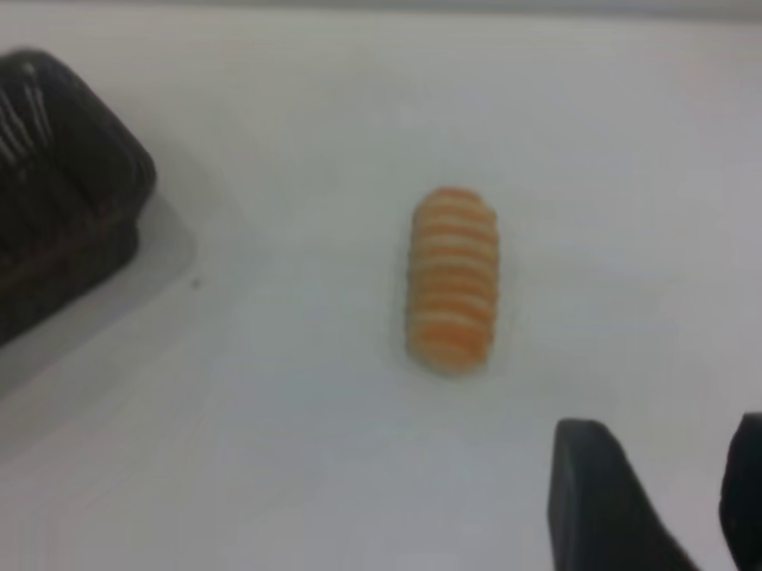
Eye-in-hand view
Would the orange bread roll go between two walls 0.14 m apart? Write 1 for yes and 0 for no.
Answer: 1
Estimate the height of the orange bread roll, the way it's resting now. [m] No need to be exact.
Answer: As it sits, the orange bread roll is 0.04 m tall.
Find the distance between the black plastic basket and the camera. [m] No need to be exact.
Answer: The camera sees the black plastic basket at a depth of 0.54 m.
